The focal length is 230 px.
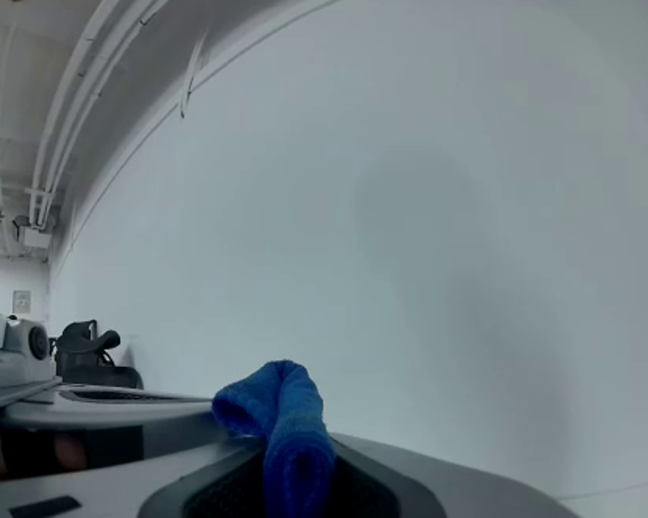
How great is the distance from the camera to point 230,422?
0.084 meters

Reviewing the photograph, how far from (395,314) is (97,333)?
1656mm

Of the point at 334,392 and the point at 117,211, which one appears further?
the point at 117,211

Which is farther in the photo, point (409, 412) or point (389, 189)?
point (389, 189)

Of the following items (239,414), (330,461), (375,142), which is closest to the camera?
(330,461)

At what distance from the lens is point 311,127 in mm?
540

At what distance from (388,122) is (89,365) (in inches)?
55.34

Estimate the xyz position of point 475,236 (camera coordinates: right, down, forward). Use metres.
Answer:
(0.237, -0.043, 0.350)

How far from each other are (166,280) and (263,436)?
79.8 cm

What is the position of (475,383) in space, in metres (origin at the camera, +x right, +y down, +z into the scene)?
(0.238, 0.177, 0.299)

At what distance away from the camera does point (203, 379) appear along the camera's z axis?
54.2 cm

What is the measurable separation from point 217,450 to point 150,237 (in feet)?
3.229

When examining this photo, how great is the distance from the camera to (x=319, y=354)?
42.1cm

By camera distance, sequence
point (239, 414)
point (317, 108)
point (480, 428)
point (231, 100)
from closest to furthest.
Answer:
point (239, 414)
point (480, 428)
point (317, 108)
point (231, 100)

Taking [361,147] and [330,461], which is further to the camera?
[361,147]

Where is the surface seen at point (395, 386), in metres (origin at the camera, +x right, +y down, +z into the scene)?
(0.125, 0.206, 0.349)

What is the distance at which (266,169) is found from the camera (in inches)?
22.55

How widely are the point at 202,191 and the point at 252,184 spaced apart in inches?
8.55

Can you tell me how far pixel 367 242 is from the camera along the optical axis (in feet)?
1.399

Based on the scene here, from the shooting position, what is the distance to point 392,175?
431mm

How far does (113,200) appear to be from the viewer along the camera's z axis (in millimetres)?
1140

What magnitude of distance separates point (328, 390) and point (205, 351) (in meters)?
0.372

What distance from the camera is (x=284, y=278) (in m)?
0.486
